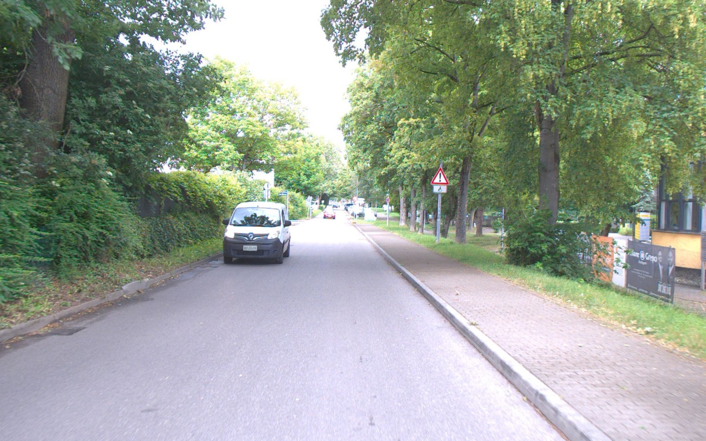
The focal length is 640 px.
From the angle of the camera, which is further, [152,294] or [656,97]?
[656,97]

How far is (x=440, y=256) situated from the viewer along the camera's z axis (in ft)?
69.5

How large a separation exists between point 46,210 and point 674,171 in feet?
51.0

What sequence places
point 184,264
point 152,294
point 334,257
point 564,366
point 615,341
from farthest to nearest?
point 334,257, point 184,264, point 152,294, point 615,341, point 564,366

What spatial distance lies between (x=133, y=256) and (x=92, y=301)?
3.83 metres

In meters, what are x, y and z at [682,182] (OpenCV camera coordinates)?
(8.60, -0.93, 16.59)

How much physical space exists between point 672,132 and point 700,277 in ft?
48.3

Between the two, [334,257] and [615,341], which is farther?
[334,257]

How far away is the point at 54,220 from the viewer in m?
10.7

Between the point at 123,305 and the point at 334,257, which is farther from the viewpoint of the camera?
the point at 334,257

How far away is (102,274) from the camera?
11.8 meters

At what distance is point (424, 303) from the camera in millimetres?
10982

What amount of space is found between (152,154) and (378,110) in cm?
3115

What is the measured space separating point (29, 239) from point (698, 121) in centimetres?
1291

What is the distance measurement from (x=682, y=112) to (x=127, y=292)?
39.0 feet

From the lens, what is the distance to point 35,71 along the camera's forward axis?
460 inches

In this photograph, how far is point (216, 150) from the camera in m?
53.3

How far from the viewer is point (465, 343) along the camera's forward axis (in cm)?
769

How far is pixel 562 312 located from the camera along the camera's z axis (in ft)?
30.1

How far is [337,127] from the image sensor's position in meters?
44.2

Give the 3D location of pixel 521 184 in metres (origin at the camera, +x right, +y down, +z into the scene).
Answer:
(4.58, -0.94, 17.29)

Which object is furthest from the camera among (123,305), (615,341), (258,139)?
(258,139)

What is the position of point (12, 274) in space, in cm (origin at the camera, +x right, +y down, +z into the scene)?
(-435, 66, 820)
